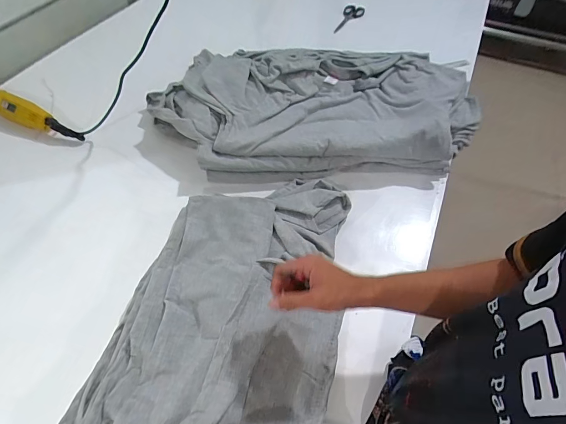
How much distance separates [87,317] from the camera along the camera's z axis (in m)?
0.635

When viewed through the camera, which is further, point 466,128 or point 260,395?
point 466,128

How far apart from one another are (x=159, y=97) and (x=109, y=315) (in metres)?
0.561

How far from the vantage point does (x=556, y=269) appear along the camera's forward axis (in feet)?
0.859

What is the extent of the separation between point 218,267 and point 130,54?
0.683 metres

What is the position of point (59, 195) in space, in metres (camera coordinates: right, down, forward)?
(-0.518, -0.038, 0.803)

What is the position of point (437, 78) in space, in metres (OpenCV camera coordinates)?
(0.368, -0.319, 0.828)

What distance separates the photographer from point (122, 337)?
1.767 feet

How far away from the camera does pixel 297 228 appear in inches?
26.76

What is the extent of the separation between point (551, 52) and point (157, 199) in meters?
2.456

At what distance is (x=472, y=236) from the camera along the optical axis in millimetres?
1985

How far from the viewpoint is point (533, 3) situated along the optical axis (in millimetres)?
1968

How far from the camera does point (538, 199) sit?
1837 mm

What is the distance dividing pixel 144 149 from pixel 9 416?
571 mm

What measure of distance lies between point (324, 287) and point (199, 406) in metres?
0.237

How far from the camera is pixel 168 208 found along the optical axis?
754mm

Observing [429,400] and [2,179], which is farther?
[2,179]

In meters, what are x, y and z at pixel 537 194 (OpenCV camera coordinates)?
(1.344, -0.095, 1.832)

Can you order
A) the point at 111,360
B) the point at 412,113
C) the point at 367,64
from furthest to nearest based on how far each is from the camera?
1. the point at 367,64
2. the point at 412,113
3. the point at 111,360

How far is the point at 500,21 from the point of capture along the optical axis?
1.912 m

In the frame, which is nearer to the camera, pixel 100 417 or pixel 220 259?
pixel 100 417

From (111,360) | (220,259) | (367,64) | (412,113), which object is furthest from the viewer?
(367,64)

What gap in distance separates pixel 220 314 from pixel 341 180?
412 mm
